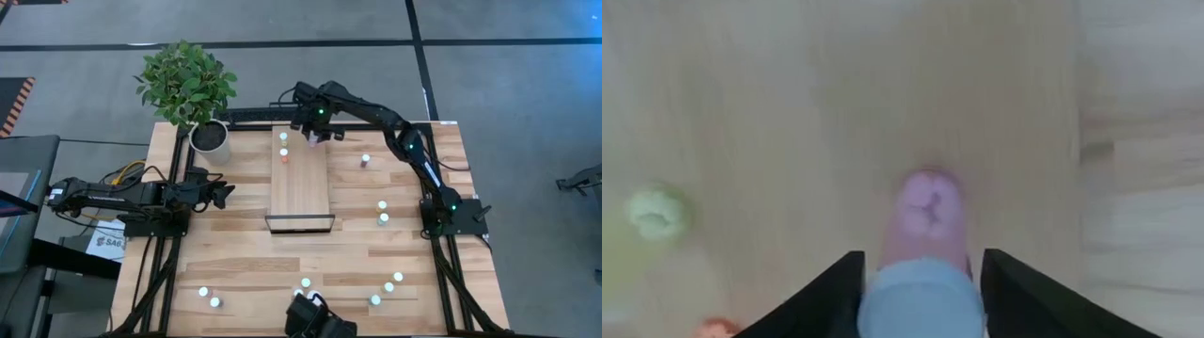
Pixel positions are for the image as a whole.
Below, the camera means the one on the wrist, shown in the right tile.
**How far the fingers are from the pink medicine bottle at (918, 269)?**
0.025 m.

